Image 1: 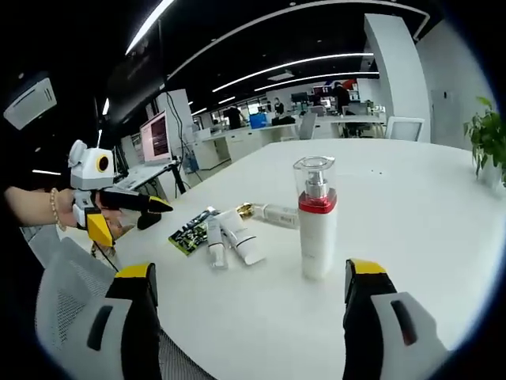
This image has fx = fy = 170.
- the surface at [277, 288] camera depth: 21 cm
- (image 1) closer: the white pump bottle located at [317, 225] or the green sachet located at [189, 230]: the white pump bottle
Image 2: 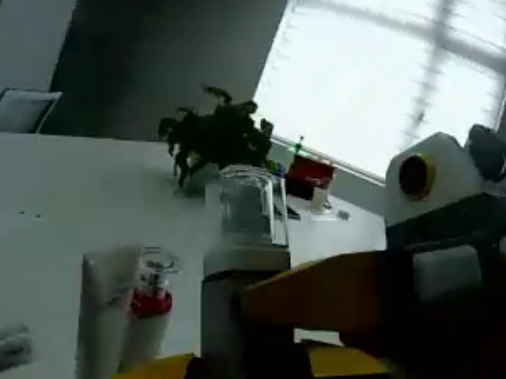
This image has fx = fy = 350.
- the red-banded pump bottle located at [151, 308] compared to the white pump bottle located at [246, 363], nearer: the white pump bottle
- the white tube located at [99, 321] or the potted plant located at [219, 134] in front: the white tube
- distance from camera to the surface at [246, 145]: 107 cm
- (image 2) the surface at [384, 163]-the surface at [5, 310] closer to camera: the surface at [5, 310]
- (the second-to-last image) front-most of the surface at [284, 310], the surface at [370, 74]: the surface at [284, 310]
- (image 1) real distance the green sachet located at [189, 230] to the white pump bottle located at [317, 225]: 34 cm
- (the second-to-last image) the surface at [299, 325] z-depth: 15 cm
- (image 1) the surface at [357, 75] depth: 407 cm
